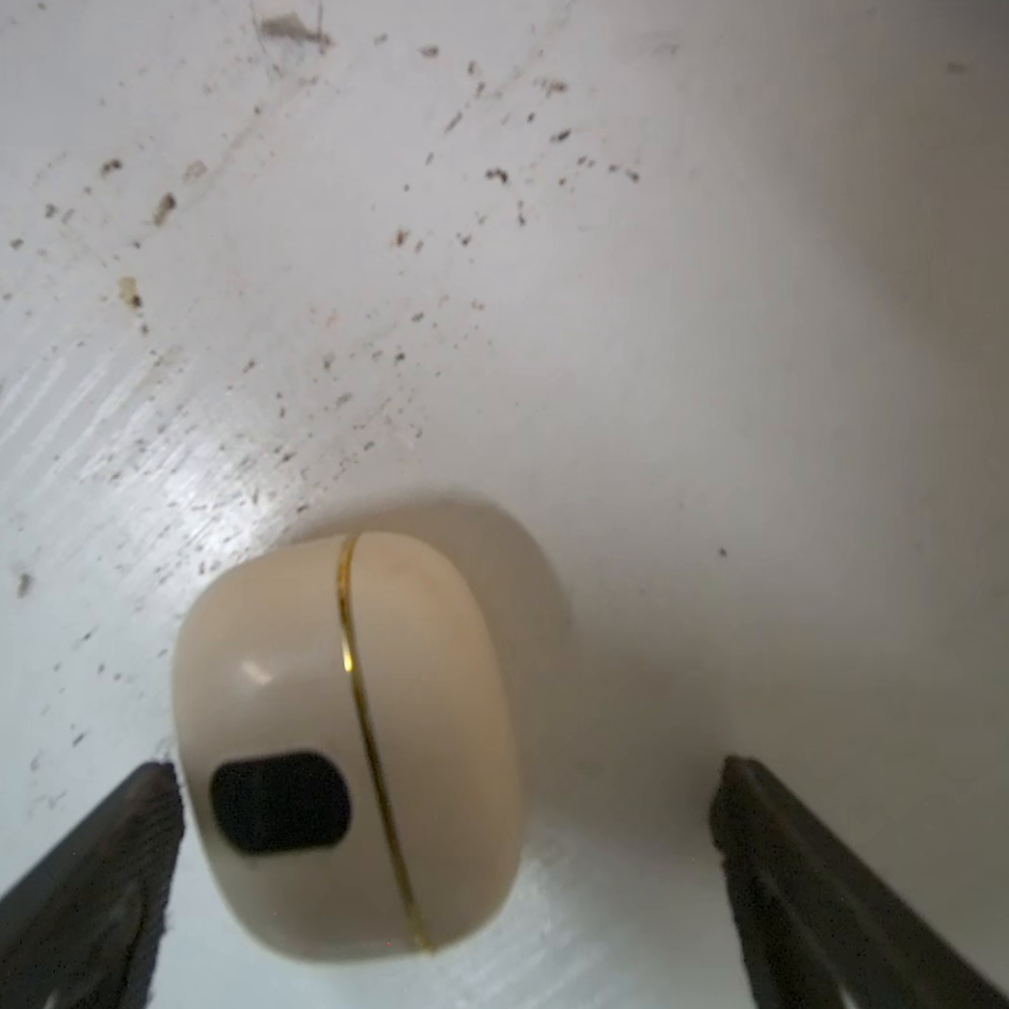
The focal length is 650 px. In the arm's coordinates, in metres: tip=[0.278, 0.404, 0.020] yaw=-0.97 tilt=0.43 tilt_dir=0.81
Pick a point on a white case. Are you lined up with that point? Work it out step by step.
White case: at (349, 749)
Going straight down, the gripper lands at: (439, 800)
Error right in the image ≈ -0.010 m
Error up in the image ≈ 0.014 m
Image right, in the arm's axes = (cos(yaw), sin(yaw)) = (cos(-0.97), sin(-0.97)) = (0.565, -0.825)
Image up, in the arm's axes = (-sin(yaw), cos(yaw)) = (0.825, 0.565)
Move = error right × image right + error up × image up = -0.010 × (0.565, -0.825) + 0.014 × (0.825, 0.565) = (0.006, 0.016) m
Target = tip + move = (0.278, 0.404) + (0.006, 0.016) = (0.284, 0.420) m
Length of the move = √(0.006² + 0.016²) = 0.017 m
Lined up (within 0.02 m)? 0.017 < 0.02, so yes
